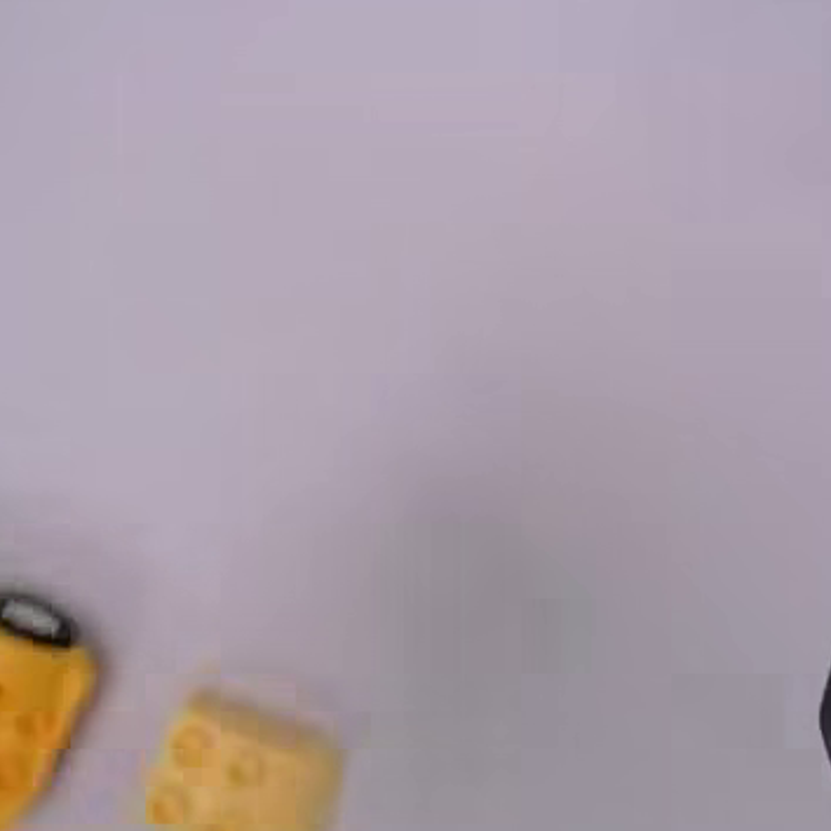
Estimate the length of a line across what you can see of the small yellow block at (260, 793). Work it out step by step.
True size ≈ 5.0 cm
Endpoints: (160, 755), (329, 819)
Size in pixels = √((329 − 160)² + (819 − 755)²) = 181 px
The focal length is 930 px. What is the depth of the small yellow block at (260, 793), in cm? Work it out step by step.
Distance from the camera = focal length × true size ÷ size in pixels = 930 × 5.0 ÷ 181 = 25.7 cm
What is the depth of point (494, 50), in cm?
28.7
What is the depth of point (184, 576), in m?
0.268
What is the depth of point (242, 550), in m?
0.269
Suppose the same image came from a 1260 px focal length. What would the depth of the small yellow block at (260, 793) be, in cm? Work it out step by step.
Distance from the camera = focal length × true size ÷ size in pixels = 1260 × 5.0 ÷ 181 = 34.8 cm
